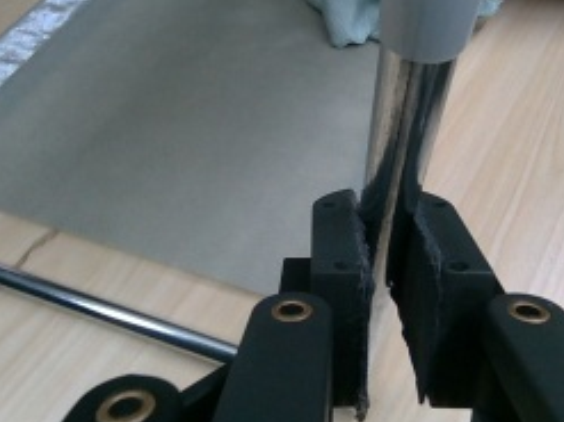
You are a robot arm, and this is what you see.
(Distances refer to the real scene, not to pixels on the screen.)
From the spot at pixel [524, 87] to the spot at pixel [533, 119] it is 2.7cm.
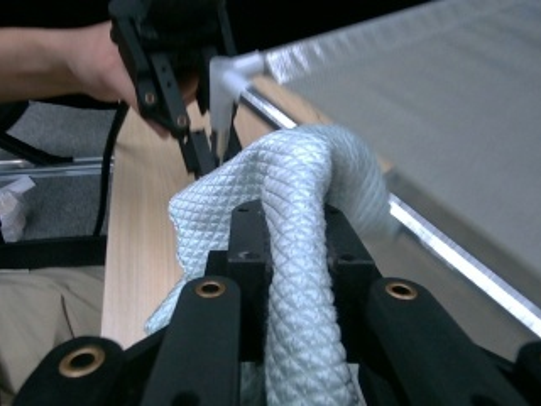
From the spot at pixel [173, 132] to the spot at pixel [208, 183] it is 11.1cm.
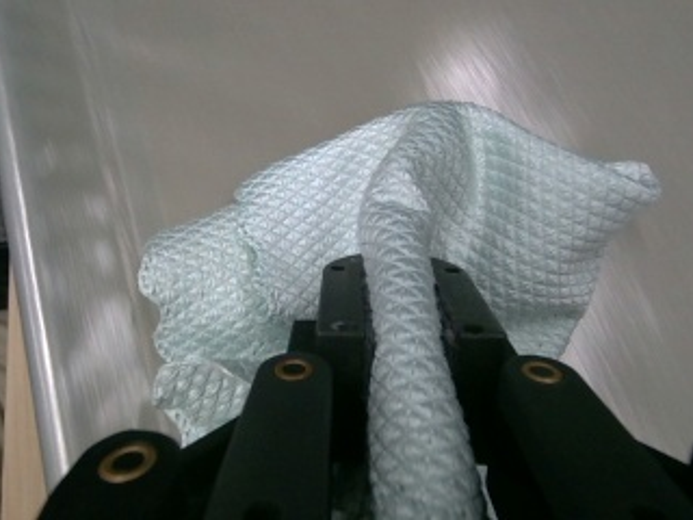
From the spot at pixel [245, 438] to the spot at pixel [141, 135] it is 33.6cm.
